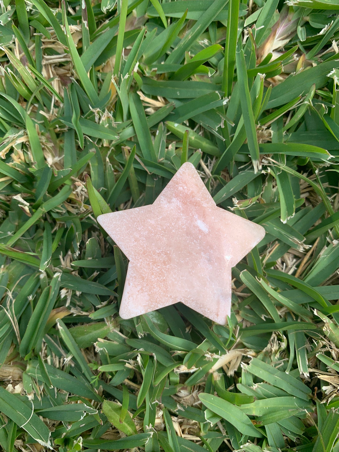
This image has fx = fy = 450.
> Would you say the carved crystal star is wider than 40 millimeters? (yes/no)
yes
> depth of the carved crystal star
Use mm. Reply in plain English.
The photo places the carved crystal star at a depth of 195 millimeters.
